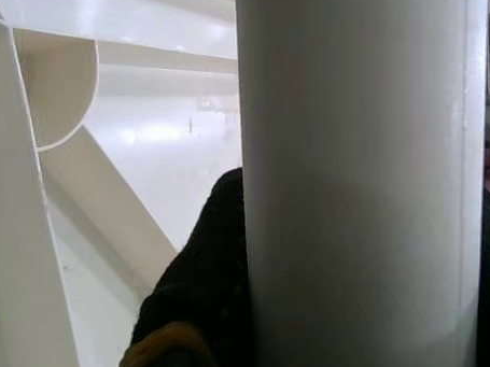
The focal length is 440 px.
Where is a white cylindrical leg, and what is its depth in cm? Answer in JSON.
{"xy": [362, 3], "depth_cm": 5.2}
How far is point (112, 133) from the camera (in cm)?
20.1
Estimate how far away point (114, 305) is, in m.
0.186
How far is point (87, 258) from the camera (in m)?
0.177
